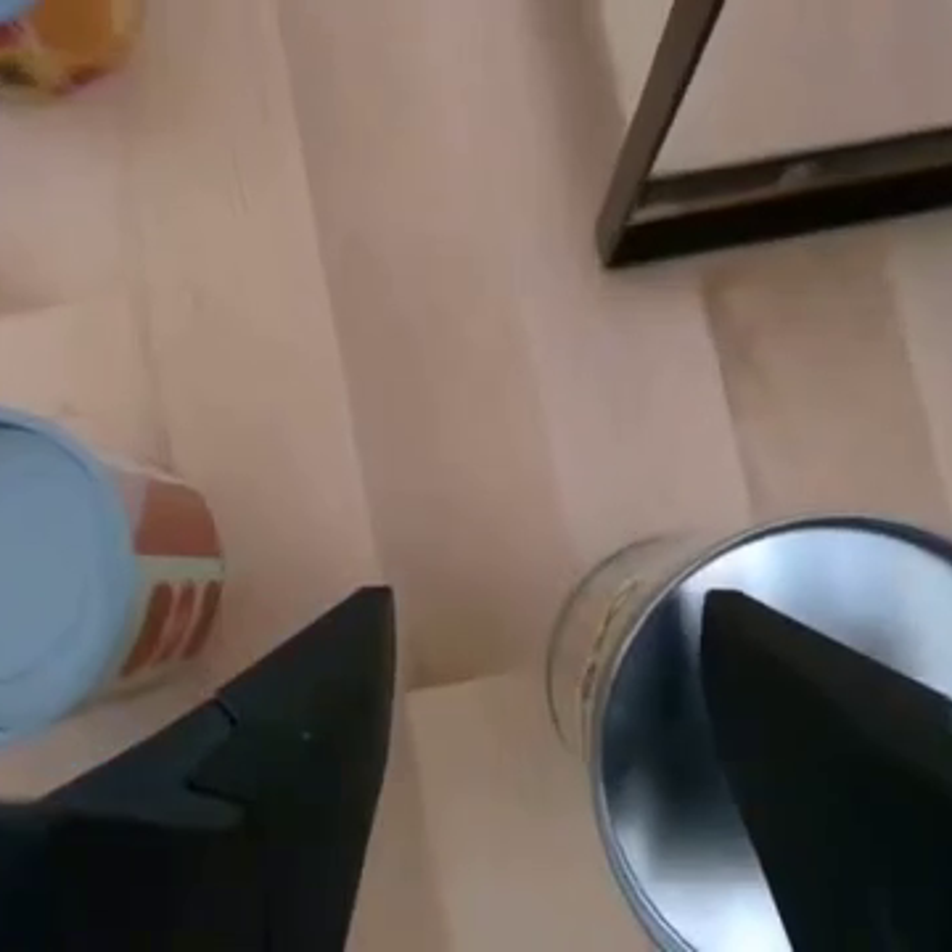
For the fingers to point straight at the orange can at 25,48, how much horizontal and vertical travel is needed, in m?
=> 0.119 m to the left, 0.080 m up
How far is the orange can at 25,48 beyond where the jaws currently end, along the gripper axis, in m?
=> roughly 0.138 m
